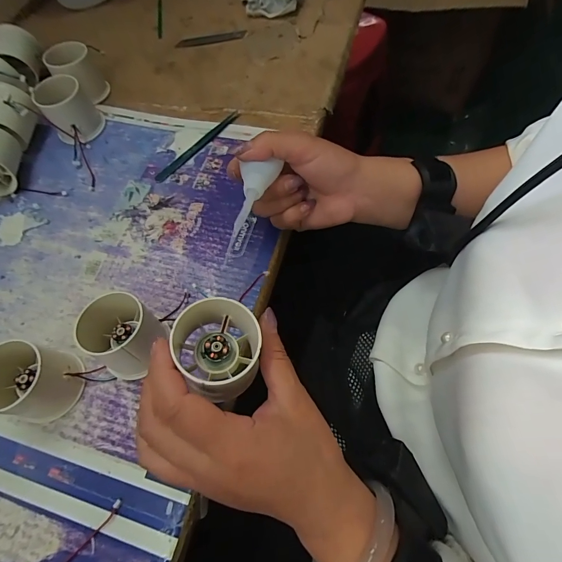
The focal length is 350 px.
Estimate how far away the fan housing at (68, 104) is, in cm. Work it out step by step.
Edge pixels: (46, 78), (92, 140)
True size across the line of sight ≈ 8.8 cm
Apparent size = √((92 − 46)² + (140 − 78)²) = 77 px
Distance from the camera = focal length × true size ÷ apparent size = 350 × 8.8 ÷ 77 = 40.0 cm
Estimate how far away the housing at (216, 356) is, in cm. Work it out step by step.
Edge pixels: (215, 296), (215, 403)
True size across the line of sight ≈ 6.4 cm
Apparent size = 403 − 296 = 107 px
Distance from the camera = focal length × true size ÷ apparent size = 350 × 6.4 ÷ 107 = 20.9 cm
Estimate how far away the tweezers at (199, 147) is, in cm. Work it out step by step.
Edge pixels: (156, 181), (237, 113)
True size across the line of sight ≈ 12.0 cm
Apparent size = √((237 − 156)² + (181 − 113)²) = 106 px
Distance from the camera = focal length × true size ÷ apparent size = 350 × 12.0 ÷ 106 = 39.6 cm
